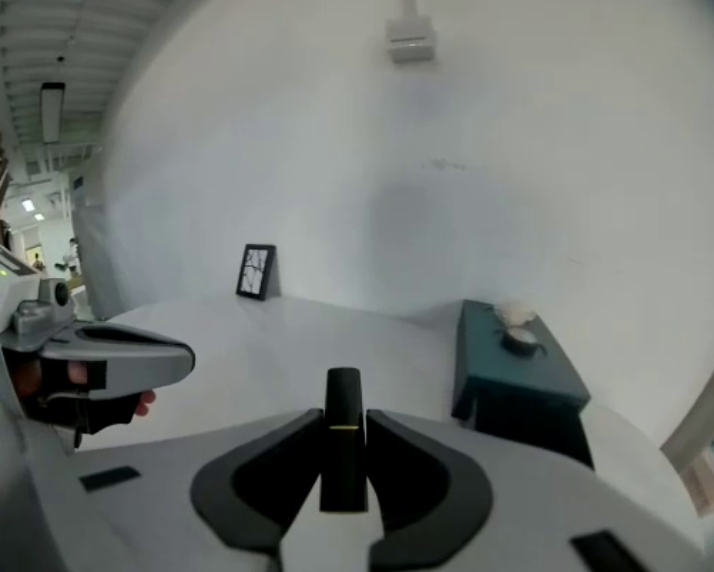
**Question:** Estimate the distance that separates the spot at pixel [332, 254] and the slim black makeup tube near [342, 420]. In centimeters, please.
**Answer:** 41.8

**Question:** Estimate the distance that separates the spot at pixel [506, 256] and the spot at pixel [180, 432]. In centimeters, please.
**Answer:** 55.2

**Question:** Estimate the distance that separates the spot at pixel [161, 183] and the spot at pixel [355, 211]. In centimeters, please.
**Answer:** 100.3

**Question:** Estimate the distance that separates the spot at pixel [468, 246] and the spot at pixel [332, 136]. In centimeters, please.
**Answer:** 35.7

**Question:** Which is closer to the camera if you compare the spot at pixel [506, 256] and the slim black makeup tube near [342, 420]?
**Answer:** slim black makeup tube near [342, 420]

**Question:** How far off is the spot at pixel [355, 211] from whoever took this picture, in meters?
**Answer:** 0.445

